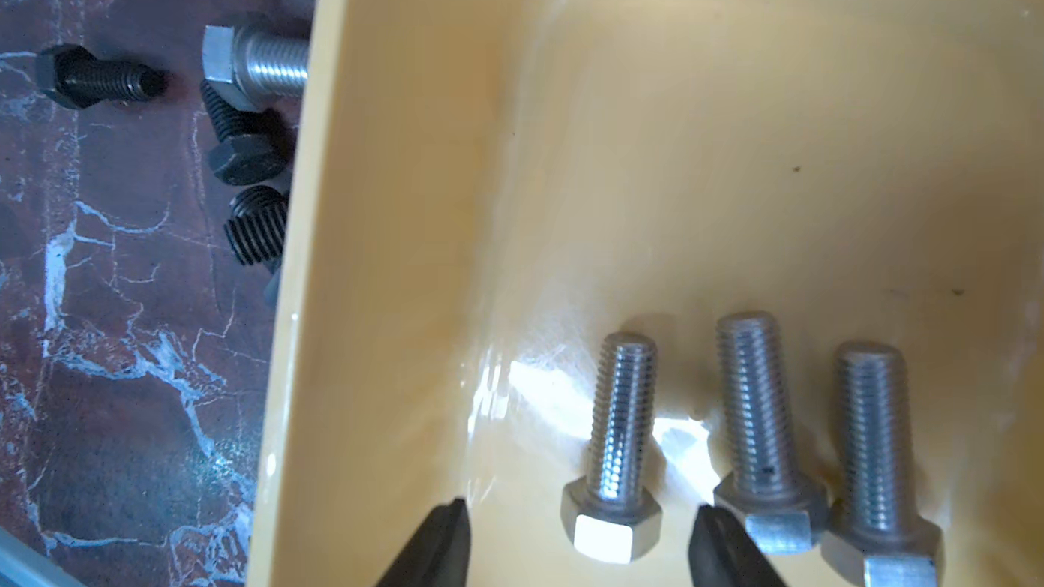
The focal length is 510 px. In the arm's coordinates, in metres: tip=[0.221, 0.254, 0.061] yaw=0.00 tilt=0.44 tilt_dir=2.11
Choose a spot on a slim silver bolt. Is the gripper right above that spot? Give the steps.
Slim silver bolt: pixel (610, 511)
Spot straight below the gripper: (611, 436)
Offset right in the picture ~ 0.001 m
Offset up in the picture ~ -0.017 m
Picture right, in the arm's axes = (cos(yaw), sin(yaw)) = (cos(0.00), sin(0.00)) = (1.000, 0.000)
Picture up, in the arm's axes = (-sin(yaw), cos(yaw)) = (0.000, 1.000)
Move = offset right * picture right + offset up * picture up = 0.001 * (1.000, 0.000) + (-0.017) * (0.000, 1.000) = (0.001, -0.017) m
Target = tip + move = (0.221, 0.254) + (0.001, -0.017) = (0.222, 0.237) m
Distance to move = sqrt(0.001**2 + (-0.017)**2) = 0.017 m
Lined up (within 0.02 m)? 0.017 < 0.02, so yes
